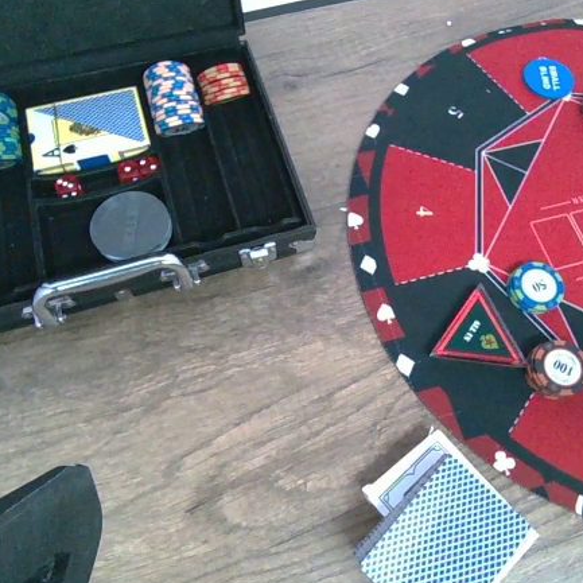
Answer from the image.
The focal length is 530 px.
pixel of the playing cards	column 449, row 539
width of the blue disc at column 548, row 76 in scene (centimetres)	4.8
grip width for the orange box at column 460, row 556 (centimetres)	No orange box in view
